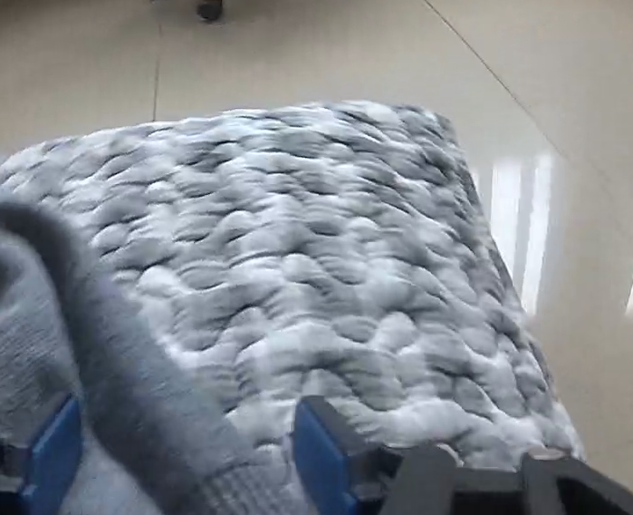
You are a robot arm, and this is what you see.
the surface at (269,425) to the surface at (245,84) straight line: 110.6 cm
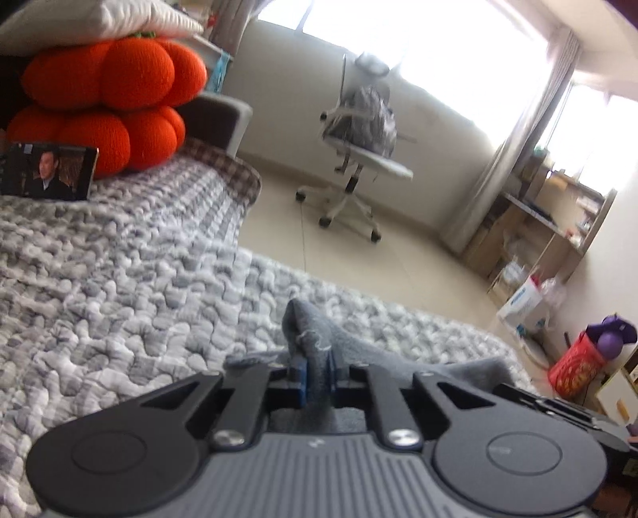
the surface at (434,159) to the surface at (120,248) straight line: 238.4 cm
